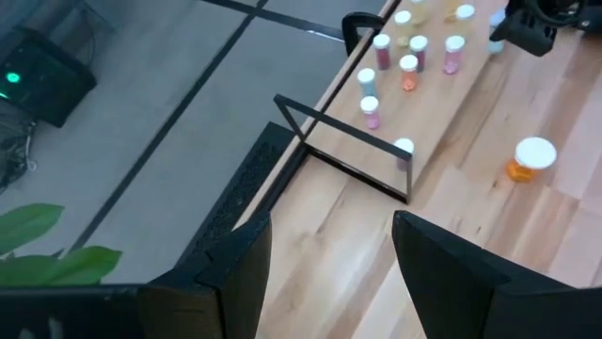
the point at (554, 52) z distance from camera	51.6 cm.
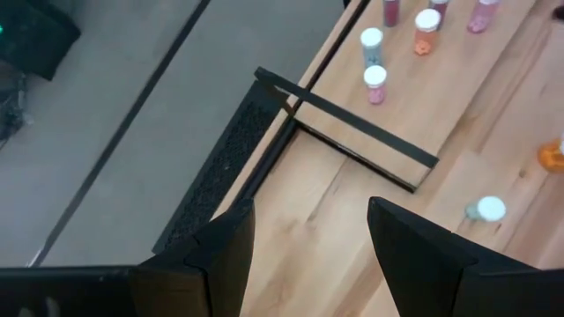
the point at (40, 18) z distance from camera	194.9 cm.
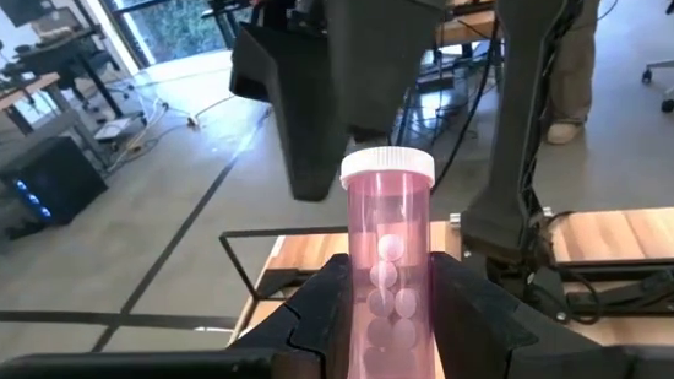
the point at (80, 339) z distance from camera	191.8 cm.
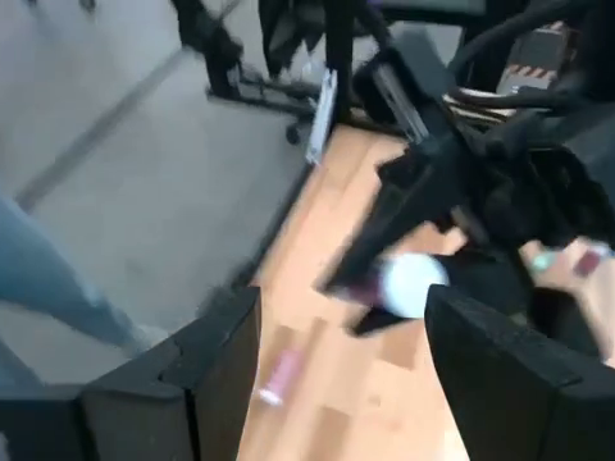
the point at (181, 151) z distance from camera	198.1 cm.
